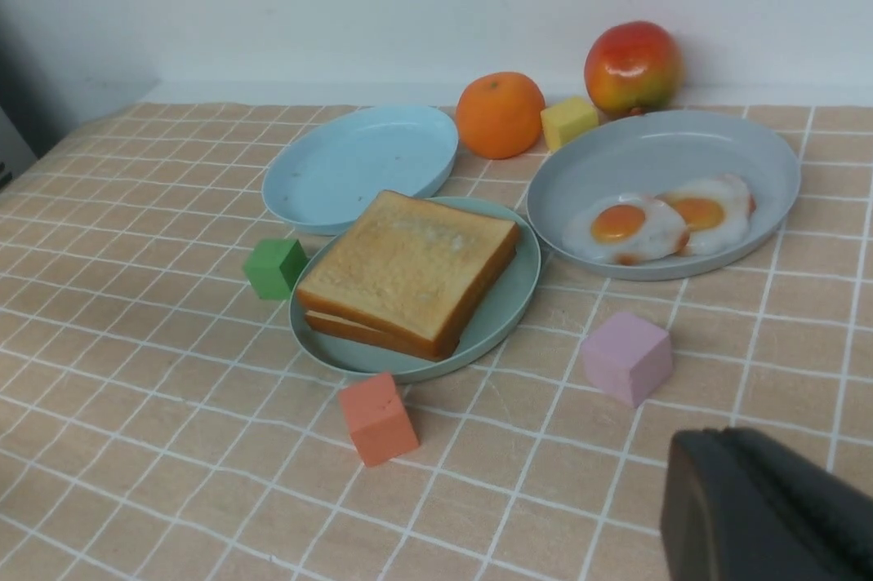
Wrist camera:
Held up as a printed transparency and seen from its printed side, which side of the green block at column 275, row 262 would the pink block at column 627, row 353 be on, left or right? right
For someone looking through this camera's viewfinder, is the pink block at column 627, row 353 on their left or right? right
If the picture stays fixed, which way must the frame move to put the green block at column 275, row 262 in the centre, left or right? left
